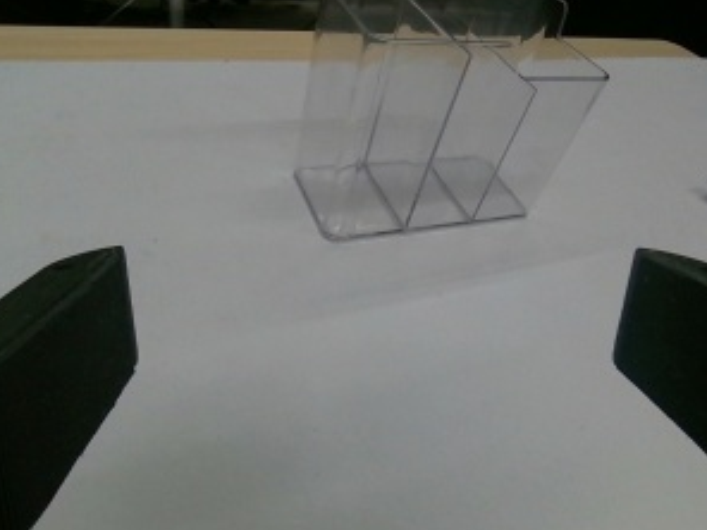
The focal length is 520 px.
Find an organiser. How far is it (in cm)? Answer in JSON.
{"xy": [452, 89], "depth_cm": 22.2}
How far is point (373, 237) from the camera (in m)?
0.26
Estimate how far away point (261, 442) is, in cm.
17.9
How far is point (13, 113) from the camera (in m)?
0.28
